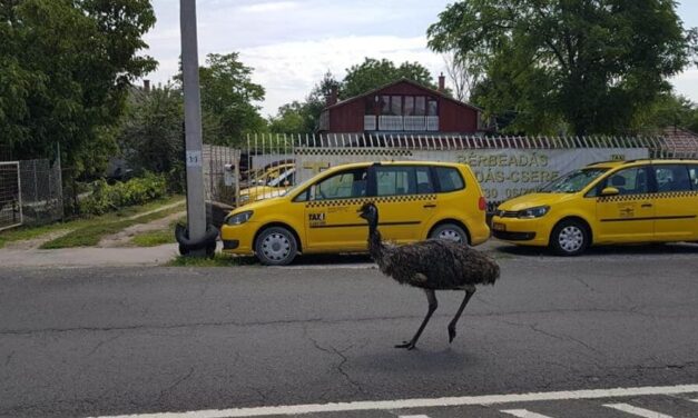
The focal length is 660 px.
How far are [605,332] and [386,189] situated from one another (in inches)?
195

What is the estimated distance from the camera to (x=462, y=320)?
21.6ft

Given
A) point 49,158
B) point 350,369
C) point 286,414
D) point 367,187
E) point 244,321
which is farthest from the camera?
point 49,158

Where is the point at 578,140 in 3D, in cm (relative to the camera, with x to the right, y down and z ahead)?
(533, -159, 1542)

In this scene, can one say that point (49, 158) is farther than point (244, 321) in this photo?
Yes

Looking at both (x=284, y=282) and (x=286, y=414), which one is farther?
(x=284, y=282)

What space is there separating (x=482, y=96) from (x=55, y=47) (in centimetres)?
1263

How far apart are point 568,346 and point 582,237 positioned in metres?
5.68

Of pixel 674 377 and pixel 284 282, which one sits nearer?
pixel 674 377

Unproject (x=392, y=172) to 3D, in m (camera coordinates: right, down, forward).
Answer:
(0.69, -0.58, 10.55)

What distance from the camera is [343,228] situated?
10.2m

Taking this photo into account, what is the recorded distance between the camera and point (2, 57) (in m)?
15.6

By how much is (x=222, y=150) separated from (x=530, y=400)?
13077mm

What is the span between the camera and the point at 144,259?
1097cm

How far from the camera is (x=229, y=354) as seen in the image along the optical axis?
5.45 m

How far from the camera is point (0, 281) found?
8953mm

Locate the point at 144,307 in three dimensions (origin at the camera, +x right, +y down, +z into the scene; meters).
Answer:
(-2.24, 1.08, 7.25)

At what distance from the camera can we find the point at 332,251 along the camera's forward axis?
10328 millimetres

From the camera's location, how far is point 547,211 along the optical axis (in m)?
10.8

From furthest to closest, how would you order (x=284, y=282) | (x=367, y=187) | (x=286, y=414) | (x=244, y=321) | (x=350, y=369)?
(x=367, y=187) > (x=284, y=282) > (x=244, y=321) > (x=350, y=369) > (x=286, y=414)

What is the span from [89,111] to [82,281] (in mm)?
9515

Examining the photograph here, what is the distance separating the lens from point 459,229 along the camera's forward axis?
10539mm

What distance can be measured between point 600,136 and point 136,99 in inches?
863
